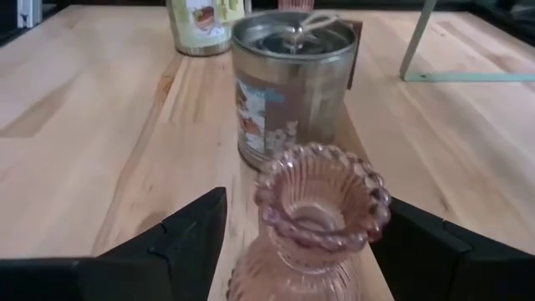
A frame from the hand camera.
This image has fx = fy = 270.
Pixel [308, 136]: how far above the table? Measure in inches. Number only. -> 1.4
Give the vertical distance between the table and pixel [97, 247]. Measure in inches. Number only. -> 0.0
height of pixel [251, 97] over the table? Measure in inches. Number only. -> 2.4
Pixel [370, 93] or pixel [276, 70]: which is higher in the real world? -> pixel [276, 70]
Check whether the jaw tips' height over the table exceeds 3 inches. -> No
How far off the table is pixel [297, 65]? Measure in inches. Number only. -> 3.4
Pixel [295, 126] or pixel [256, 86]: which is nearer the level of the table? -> pixel [295, 126]
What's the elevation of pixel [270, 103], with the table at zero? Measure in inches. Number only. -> 2.4
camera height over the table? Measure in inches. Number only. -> 5.9
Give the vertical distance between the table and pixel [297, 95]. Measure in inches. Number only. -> 2.7
